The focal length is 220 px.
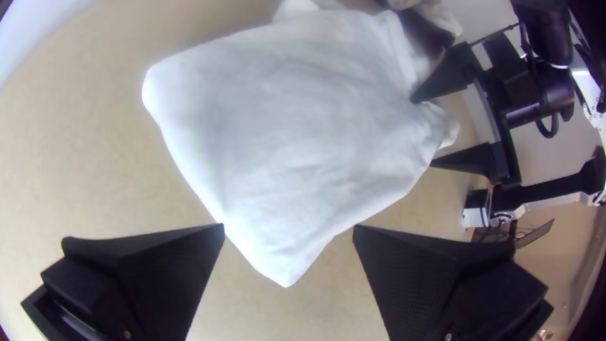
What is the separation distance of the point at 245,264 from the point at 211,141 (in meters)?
0.110

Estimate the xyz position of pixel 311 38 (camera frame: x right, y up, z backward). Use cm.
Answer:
(2.2, 12.4, -17.0)

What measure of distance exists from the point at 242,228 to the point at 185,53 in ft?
0.438

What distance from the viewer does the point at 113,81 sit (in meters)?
0.145

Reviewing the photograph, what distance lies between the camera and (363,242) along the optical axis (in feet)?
0.325

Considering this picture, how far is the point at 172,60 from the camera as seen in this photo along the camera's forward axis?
0.129m

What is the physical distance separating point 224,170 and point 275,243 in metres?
0.054

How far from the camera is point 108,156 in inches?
5.49

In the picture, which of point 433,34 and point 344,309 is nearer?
point 344,309

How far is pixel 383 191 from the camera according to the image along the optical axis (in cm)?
15.0

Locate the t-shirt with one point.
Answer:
(303, 127)

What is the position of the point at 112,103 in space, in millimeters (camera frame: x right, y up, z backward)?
(-161, 65, -144)

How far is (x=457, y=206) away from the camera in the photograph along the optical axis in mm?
343

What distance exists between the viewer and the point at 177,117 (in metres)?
0.128

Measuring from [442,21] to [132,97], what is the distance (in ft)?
1.884

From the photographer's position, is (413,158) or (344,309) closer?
(413,158)

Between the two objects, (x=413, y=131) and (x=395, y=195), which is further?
(x=413, y=131)

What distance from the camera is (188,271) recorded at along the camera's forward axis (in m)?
0.071
